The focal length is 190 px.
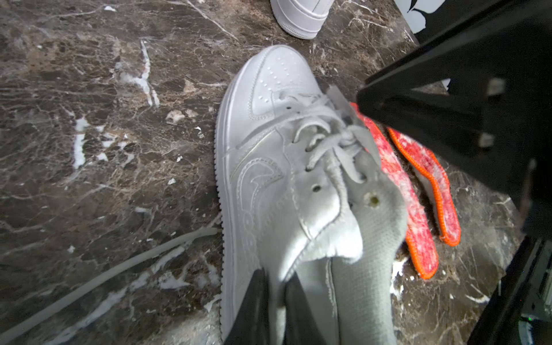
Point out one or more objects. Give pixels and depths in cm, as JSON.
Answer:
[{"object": "white shoe", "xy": [269, 167], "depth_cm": 11.8}]

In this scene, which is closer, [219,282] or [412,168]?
[219,282]

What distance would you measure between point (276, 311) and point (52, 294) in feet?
0.464

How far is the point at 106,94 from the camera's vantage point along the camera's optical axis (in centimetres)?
16.4

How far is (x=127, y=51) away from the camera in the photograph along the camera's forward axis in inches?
7.18

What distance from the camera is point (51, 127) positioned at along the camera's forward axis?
14.2cm

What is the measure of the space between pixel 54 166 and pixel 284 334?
17.9 centimetres

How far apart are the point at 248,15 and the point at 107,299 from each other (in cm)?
31.9

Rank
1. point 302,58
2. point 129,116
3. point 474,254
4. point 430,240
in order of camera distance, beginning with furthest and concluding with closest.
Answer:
point 474,254, point 430,240, point 302,58, point 129,116

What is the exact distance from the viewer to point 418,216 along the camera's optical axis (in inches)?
9.37

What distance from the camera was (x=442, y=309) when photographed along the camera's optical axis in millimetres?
239

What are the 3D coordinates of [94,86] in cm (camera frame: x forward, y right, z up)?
(16.2, -14.8, 6.3)

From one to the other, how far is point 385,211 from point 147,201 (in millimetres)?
161

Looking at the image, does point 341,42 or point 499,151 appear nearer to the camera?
point 499,151

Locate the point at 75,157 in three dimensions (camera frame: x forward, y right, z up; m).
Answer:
(0.142, -0.143, 0.007)

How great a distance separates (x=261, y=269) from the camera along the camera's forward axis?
3.57 inches

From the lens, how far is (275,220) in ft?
0.290

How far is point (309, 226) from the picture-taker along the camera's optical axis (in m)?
0.077
